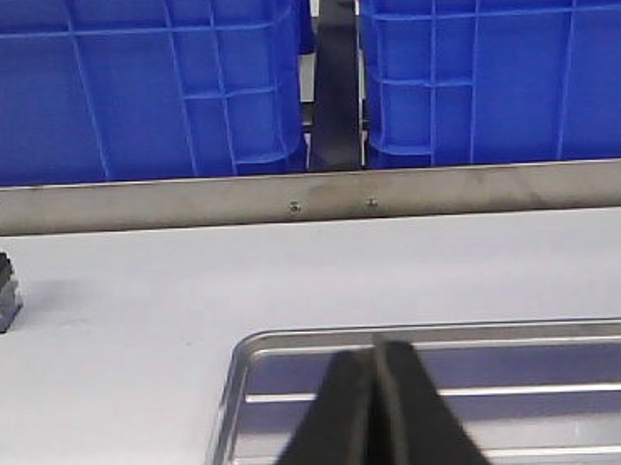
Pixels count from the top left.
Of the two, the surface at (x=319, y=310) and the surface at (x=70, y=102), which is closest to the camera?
The surface at (x=319, y=310).
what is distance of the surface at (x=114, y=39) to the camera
21.7 inches.
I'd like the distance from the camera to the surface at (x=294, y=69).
23.5 inches.
